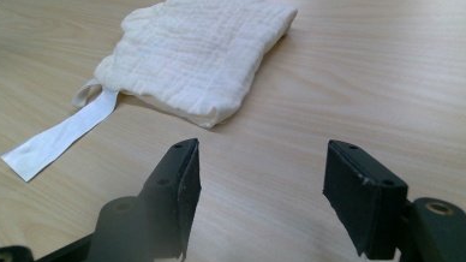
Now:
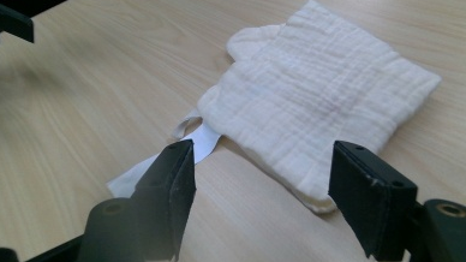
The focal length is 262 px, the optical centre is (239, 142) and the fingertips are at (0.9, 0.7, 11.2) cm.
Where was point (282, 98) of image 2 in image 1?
[171, 50]
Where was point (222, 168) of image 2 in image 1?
[124, 120]
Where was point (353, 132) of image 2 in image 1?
[231, 58]
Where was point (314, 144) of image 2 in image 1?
[202, 78]
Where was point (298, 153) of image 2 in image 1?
[189, 88]
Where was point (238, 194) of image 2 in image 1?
[139, 134]
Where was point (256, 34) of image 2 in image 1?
[148, 12]
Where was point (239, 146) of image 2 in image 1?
[136, 96]
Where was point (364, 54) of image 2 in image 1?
[234, 1]
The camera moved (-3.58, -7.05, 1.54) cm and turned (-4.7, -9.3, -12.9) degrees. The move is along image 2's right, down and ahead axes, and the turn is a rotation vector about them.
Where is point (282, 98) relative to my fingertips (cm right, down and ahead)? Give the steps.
In image 1: (171, 50)
Lens distortion: small
Corrected for the turn = (171, 50) rotated by (4.7, 9.3, 12.9) degrees = (238, 19)
Disparity in y = 19 - 98 = -79 px
Pixels from centre = 19 - 142 = -123 px
Depth = (focal length * move down - pixels from centre * move ahead) / disparity = (262 * (-7.05) - (-123) * 1.54) / (-79) = (-1847.1 - (-189.42)) / (-79) = -1657.68 / (-79) = 21.0 cm
Right of the camera = (x - centre x) * depth / focal length = (282 - 239) * 21.0 / 262 = 3.4 cm
Down from the camera = (y - centre y) * depth / focal length = (98 - 142) * 21.0 / 262 = -3.5 cm
Offset = (right, down, depth) - fingertips = (3.4, -3.5, 21.0) - (0.9, 0.7, 11.2) = (2.5, -4.2, 9.8) cm
Between the fingers? no
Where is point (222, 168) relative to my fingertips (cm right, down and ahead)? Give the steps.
In image 1: (124, 120)
Lens distortion: small
Corrected for the turn = (124, 120) rotated by (4.7, 9.3, 12.9) degrees = (180, 80)
Disparity in y = 80 - 168 = -88 px
Pixels from centre = 80 - 142 = -62 px
Depth = (focal length * move down - pixels from centre * move ahead) / disparity = (262 * (-7.05) - (-62) * 1.54) / (-88) = (-1847.1 - (-95.48)) / (-88) = -1751.62 / (-88) = 19.9 cm
Right of the camera = (x - centre x) * depth / focal length = (222 - 239) * 19.9 / 262 = -1.3 cm
Down from the camera = (y - centre y) * depth / focal length = (168 - 142) * 19.9 / 262 = 2.0 cm
Offset = (right, down, depth) - fingertips = (-1.3, 2.0, 19.9) - (0.9, 0.7, 11.2) = (-2.2, 1.3, 8.7) cm
Between the fingers? no
